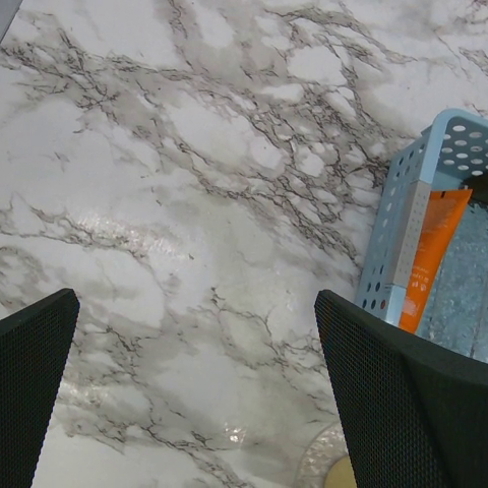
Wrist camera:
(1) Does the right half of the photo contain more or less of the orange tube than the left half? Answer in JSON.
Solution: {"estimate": "more"}
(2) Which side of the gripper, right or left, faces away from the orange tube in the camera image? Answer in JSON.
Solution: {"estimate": "left"}
